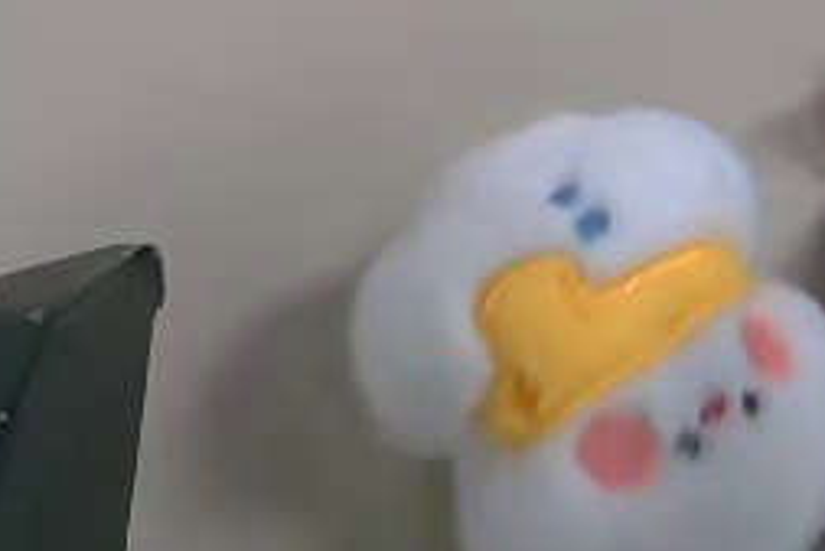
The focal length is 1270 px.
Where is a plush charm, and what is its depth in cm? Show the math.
Position in the image: (637, 402)
Edges: (454, 477), (794, 289)
Size in the image = sqrt((794 - 454)^2 + (477 - 289)^2) = 389 px
Real size: about 4.8 cm
Depth = focal length * real size / size in the image = 1270 * 4.8 / 389 = 15.7 cm
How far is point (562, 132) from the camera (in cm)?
16.7
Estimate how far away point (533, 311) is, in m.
0.15
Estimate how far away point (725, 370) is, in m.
0.15
